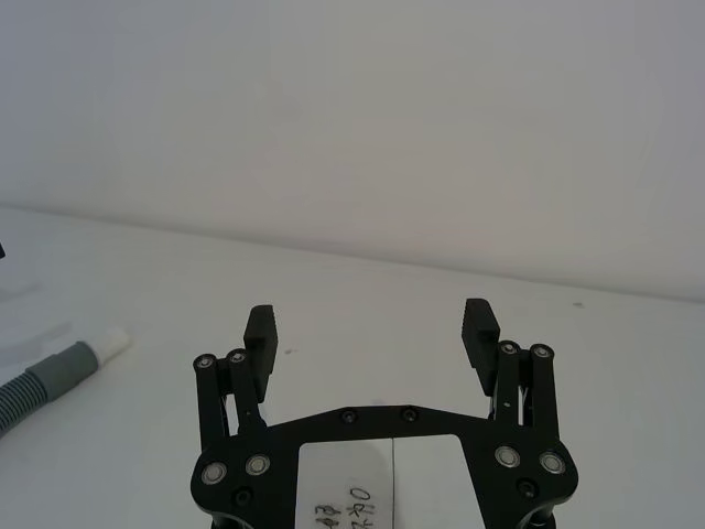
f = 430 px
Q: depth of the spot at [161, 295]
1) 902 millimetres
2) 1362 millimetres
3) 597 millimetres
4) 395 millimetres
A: 4
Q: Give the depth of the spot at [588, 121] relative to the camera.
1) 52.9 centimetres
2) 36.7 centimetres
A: 2
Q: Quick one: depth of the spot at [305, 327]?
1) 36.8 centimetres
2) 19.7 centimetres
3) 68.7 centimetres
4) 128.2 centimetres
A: 1
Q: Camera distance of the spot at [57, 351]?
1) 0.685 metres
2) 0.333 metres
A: 2
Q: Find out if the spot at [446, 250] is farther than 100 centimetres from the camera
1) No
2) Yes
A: 1
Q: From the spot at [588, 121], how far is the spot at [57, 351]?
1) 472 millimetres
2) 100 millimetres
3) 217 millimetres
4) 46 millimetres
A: 1
